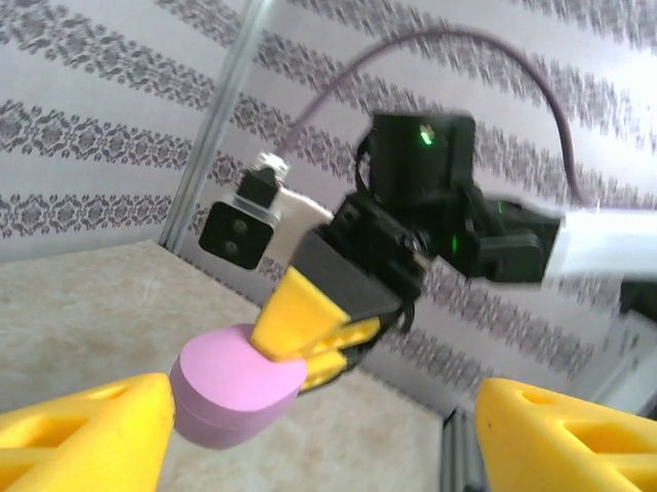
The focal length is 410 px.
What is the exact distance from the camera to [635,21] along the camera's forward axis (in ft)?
2.10

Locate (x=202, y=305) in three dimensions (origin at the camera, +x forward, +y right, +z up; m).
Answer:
(0.741, -0.218, -0.104)

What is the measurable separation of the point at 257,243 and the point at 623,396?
1.336 feet

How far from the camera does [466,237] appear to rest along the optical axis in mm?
288

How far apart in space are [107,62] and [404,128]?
1.828 ft

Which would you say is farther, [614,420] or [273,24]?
[273,24]

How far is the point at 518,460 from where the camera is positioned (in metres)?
0.07

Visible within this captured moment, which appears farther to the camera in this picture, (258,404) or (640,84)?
(640,84)

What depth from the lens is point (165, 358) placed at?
566mm

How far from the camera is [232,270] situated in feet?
3.04

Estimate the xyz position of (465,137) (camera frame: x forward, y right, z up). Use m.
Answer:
(0.273, 0.098, 0.076)

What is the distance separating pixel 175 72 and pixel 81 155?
22.7 cm

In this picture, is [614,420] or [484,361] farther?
[484,361]

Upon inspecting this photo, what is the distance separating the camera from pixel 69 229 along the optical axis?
69.6cm

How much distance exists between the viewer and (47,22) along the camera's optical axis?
51.1 cm

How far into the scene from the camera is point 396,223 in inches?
8.59

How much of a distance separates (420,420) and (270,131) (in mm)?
639

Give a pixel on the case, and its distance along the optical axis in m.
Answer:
[234, 395], 0.136 m
